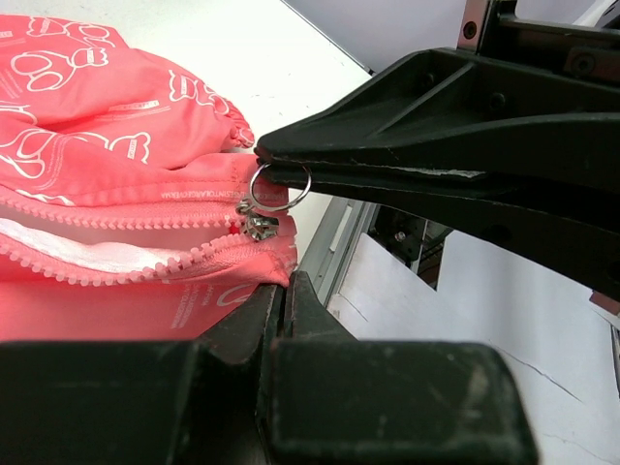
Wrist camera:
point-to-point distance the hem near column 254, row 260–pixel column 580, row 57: 12 cm
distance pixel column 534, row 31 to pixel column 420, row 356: 15 cm
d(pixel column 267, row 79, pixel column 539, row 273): 52 cm
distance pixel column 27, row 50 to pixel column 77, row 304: 25 cm
